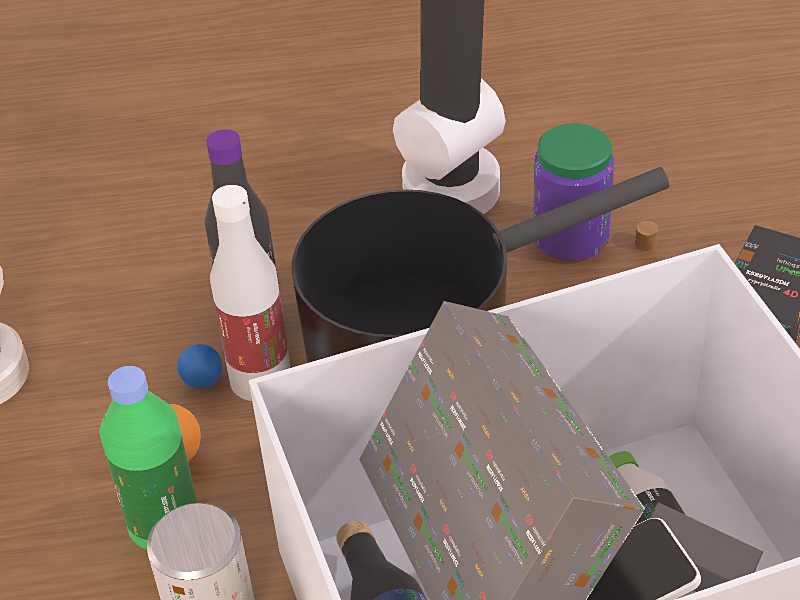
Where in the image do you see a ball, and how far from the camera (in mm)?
(199, 366), 1400 mm

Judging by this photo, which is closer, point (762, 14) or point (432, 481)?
point (432, 481)

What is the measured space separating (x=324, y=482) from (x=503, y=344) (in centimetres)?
23.2

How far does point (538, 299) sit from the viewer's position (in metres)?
1.181

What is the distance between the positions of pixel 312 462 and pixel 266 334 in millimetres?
180

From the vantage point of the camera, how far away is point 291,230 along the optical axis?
1586mm

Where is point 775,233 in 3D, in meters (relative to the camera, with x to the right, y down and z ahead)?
(0.367, -0.065, 1.454)

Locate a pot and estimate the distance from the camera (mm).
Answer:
(418, 260), 1504 mm

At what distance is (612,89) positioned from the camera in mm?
1734

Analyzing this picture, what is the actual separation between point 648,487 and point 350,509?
0.832 ft

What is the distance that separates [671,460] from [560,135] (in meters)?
0.350

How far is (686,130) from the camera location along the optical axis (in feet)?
5.488

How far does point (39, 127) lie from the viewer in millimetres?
1736

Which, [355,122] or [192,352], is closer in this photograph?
[192,352]

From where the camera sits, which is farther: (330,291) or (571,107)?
(571,107)

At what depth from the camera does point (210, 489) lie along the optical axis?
4.399 ft

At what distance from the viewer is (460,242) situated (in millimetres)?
1463

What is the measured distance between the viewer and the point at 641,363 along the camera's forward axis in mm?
1278

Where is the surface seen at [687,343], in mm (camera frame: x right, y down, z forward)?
(248, 38, 1282)
